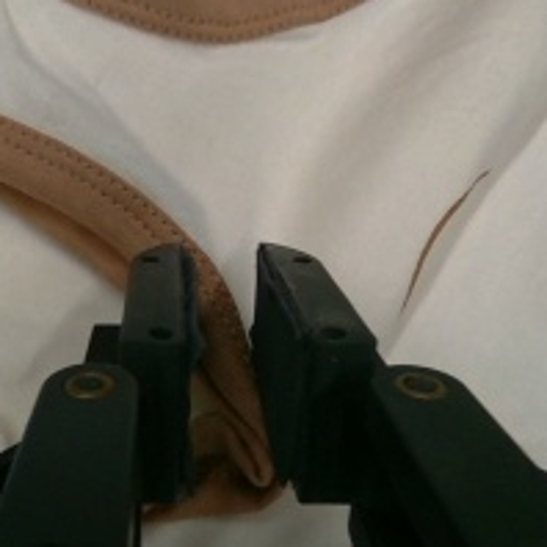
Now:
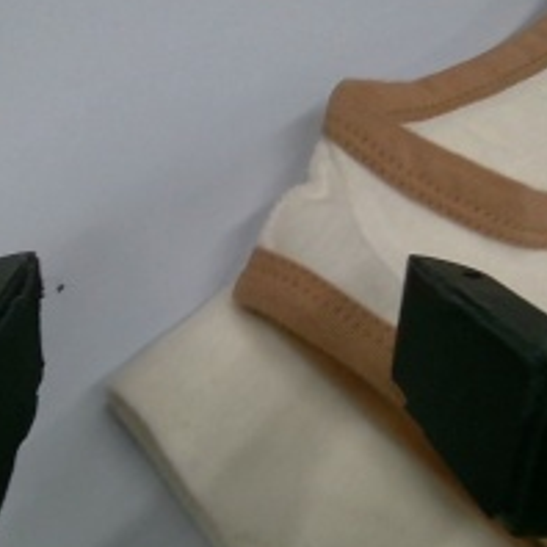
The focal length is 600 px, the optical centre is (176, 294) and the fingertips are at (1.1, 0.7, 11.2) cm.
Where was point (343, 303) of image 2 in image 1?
[1, 125]
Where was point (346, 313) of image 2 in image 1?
[6, 135]
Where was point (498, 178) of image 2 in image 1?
out of view
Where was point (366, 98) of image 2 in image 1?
out of view
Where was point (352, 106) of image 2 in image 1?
out of view
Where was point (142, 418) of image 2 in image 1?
out of view
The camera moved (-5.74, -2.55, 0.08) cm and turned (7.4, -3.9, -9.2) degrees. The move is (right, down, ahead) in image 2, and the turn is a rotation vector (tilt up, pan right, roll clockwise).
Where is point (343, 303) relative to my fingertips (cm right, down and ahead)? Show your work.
In image 1: (1, 125)
Lens distortion: small
Corrected for the turn = (1, 125) rotated by (-7.4, 3.9, 9.2) degrees = (71, 187)
Disparity in x = 71 − 343 = -272 px
Pixels from centre = 71 − 176 = -105 px
Depth = (focal length × move right − pixels from centre × move ahead) ÷ disparity = (600 × (-5.74) − (-105) × 0.08) ÷ (-272) = (-3444 − (-8.4)) ÷ (-272) = -3435.6 ÷ (-272) = 12.6 cm
Right of the camera = (x − centre x) × depth ÷ focal length = (343 − 176) × 12.6 ÷ 600 = 3.5 cm
Down from the camera = (y − centre y) × depth ÷ focal length = (303 − 294) × 12.6 ÷ 600 = 0.2 cm
From the fingertips = (right, down, depth) − fingertips = (3.5, 0.2, 12.6) − (1.1, 0.7, 11.2) = (2.4, -0.5, 1.4) cm
Between the fingers? maybe
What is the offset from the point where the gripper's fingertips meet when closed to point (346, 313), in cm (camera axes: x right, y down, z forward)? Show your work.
In image 1: (6, 135)
Lens distortion: small
Corrected for the turn = (6, 135) rotated by (-7.4, 3.9, 9.2) degrees = (73, 196)
Disparity in x = 73 − 346 = -273 px
Pixels from centre = 73 − 176 = -103 px
Depth = (focal length × move right − pixels from centre × move ahead) ÷ disparity = (600 × (-5.74) − (-103) × 0.08) ÷ (-273) = (-3444 − (-8.24)) ÷ (-273) = -3435.76 ÷ (-273) = 12.6 cm
Right of the camera = (x − centre x) × depth ÷ focal length = (346 − 176) × 12.6 ÷ 600 = 3.6 cm
Down from the camera = (y − centre y) × depth ÷ focal length = (313 − 294) × 12.6 ÷ 600 = 0.4 cm
From the fingertips = (right, down, depth) − fingertips = (3.6, 0.4, 12.6) − (1.1, 0.7, 11.2) = (2.5, -0.3, 1.4) cm
Between the fingers? maybe
